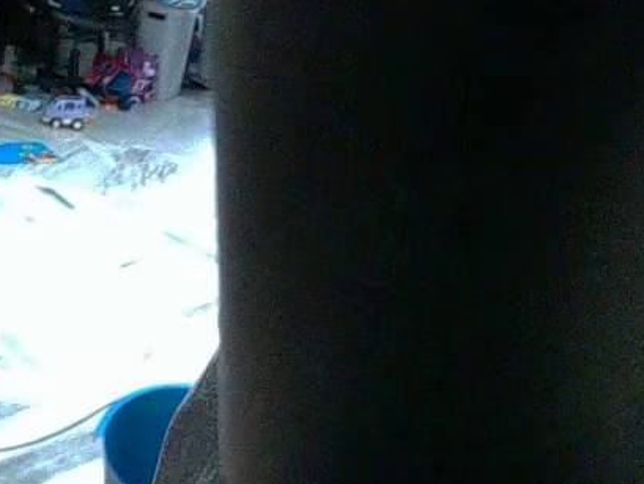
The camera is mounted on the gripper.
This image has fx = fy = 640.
> How far away from the viewer does the point at column 501, row 30 sit?
~4.9 cm
> Estimate how far from the lens the point at column 314, row 306 is.
~5.4 cm
> The point at column 602, row 423 — depth?
~6.2 cm
